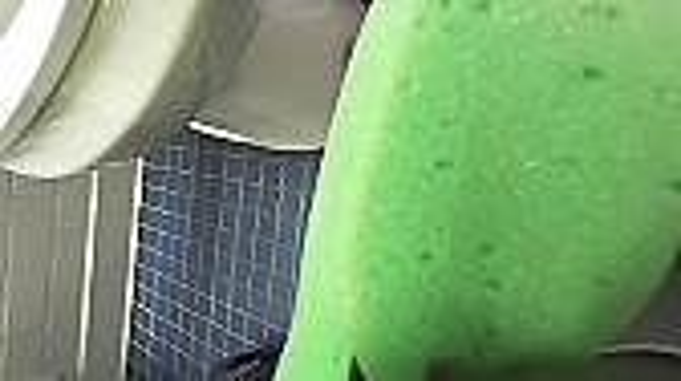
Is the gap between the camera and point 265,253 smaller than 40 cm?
No
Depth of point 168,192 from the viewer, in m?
~0.824 m
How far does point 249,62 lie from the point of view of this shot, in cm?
~36.6 cm
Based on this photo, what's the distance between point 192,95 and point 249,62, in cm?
~10.6 cm
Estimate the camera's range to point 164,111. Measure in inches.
~10.3 in
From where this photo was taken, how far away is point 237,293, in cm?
~71.1 cm
